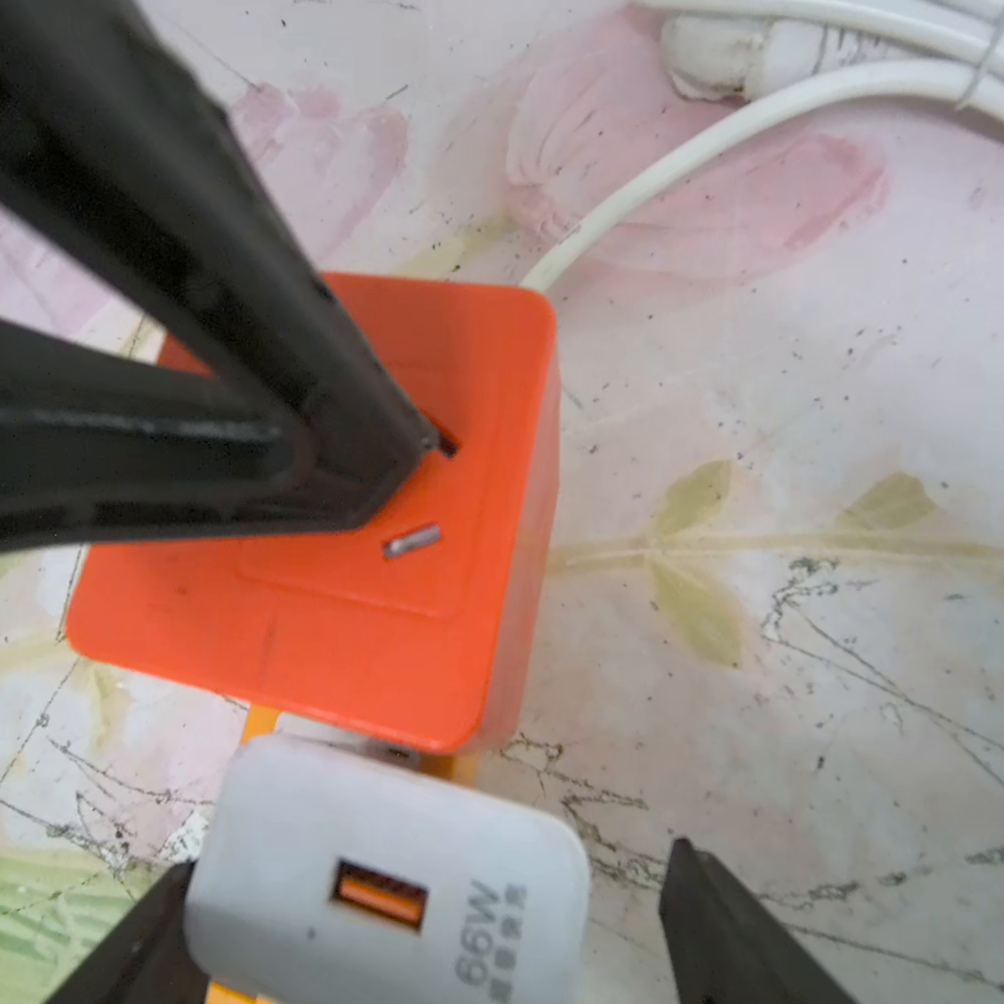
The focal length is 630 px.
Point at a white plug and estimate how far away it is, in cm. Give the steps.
Position in the image: (389, 893)
Edge pixels: (204, 848), (578, 969)
Apparent span = sqrt((578 - 204)^2 + (969 - 848)^2) = 393 px
Real span ≈ 4.9 cm
Depth = focal length * real span / apparent span = 630 * 4.9 / 393 = 7.9 cm
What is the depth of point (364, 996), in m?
0.076
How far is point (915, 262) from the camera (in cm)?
17.3
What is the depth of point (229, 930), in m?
0.081
